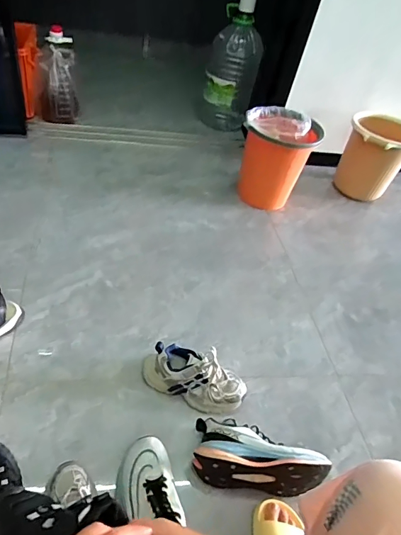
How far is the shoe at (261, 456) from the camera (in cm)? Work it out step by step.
Edge pixels: (195, 448), (331, 468)
Physical size parallel to the image plane ~ 28.3 cm
Size in the image = sqrt((331 - 195)**2 + (468 - 448)**2) = 137 px
Focal length ~ 400 px
Distance from the camera = focal length * physical size / size in the image = 400 * 28.3 / 137 = 82.6 cm
